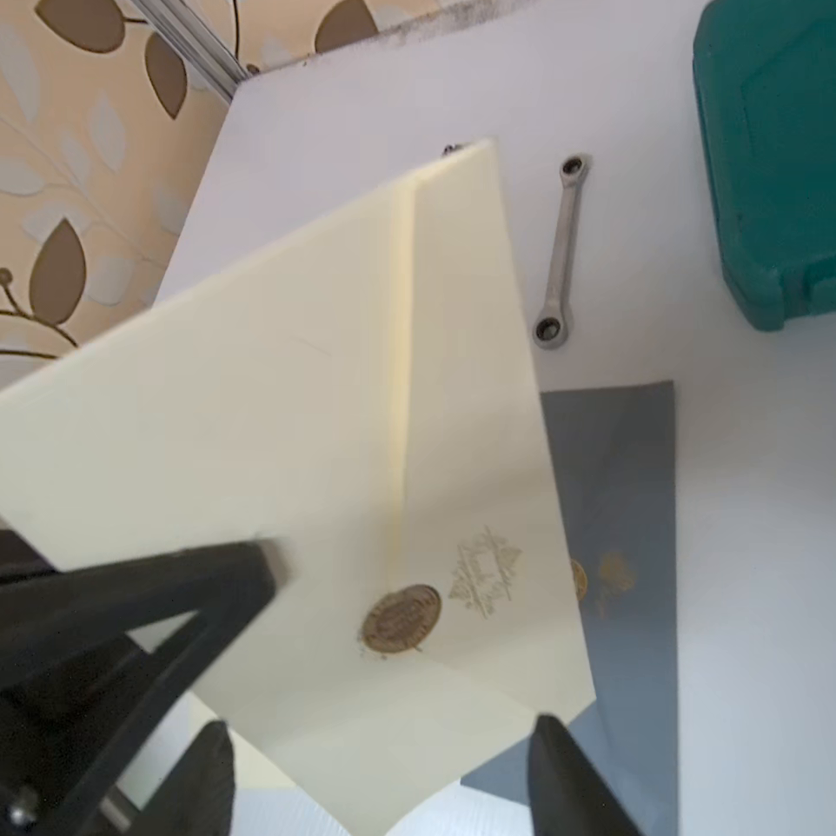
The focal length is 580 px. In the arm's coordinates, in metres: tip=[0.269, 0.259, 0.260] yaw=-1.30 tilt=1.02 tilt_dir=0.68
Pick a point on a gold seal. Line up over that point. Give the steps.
Gold seal: at (399, 621)
Going straight down, the gripper lands at: (650, 732)
Error right in the picture: about -0.036 m
Error up in the picture: about 0.030 m
Picture right, in the arm's axes = (cos(yaw), sin(yaw)) = (cos(-1.30), sin(-1.30)) = (0.267, -0.964)
Picture up, in the arm's axes = (-sin(yaw), cos(yaw)) = (0.964, 0.267)
Move = error right * picture right + error up * picture up = -0.036 * (0.267, -0.964) + 0.030 * (0.964, 0.267) = (0.019, 0.043) m
Target = tip + move = (0.269, 0.259) + (0.019, 0.043) = (0.288, 0.302) m
Length of the move = sqrt(0.019^2 + 0.043^2) = 0.047 m
Already lined up (within 0.02 m)? 0.047 >= 0.02, so no
